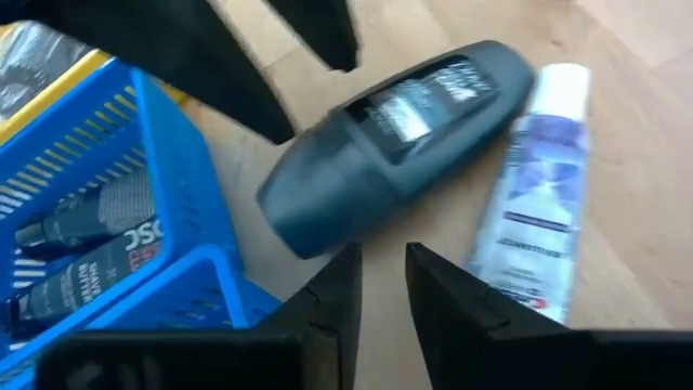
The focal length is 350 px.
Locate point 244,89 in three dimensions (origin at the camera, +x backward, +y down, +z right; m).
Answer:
(-0.093, -0.029, -0.028)

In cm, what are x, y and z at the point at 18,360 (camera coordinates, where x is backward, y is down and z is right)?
(-11.5, 5.3, -10.8)

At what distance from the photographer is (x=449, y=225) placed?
0.437 ft

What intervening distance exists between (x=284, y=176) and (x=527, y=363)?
0.307 feet

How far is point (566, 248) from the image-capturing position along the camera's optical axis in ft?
0.351

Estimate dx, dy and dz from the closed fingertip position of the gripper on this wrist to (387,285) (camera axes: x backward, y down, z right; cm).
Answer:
(-2.6, 1.5, 0.4)

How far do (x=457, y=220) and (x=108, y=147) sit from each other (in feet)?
0.585

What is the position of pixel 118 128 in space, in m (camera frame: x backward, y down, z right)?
(-0.178, -0.036, -0.117)

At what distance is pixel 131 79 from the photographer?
163 millimetres

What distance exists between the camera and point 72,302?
16.4 centimetres

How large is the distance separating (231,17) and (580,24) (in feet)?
0.666

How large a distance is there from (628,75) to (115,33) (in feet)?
0.545

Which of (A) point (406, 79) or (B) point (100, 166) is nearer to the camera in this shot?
(A) point (406, 79)

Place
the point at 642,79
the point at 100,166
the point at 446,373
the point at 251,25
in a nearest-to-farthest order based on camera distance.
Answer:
the point at 446,373, the point at 642,79, the point at 100,166, the point at 251,25

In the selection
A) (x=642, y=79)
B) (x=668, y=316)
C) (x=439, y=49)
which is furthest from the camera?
(x=439, y=49)

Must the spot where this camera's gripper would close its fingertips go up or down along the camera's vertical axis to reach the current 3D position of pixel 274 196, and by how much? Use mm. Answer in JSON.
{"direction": "up", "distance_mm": 19}

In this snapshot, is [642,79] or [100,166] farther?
[100,166]

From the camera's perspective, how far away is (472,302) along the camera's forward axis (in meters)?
0.067

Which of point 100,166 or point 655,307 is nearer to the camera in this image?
point 655,307

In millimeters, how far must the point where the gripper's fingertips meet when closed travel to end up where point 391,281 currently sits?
30

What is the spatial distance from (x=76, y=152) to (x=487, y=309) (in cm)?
20.8

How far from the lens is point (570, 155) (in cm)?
10.8

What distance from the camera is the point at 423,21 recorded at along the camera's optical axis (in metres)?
0.172

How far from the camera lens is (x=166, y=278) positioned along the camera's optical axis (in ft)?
0.352

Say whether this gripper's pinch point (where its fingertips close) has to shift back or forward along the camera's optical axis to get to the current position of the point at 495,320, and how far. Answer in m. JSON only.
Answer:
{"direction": "back", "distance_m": 0.049}

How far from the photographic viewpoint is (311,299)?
0.068 m

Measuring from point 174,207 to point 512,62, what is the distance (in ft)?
0.420
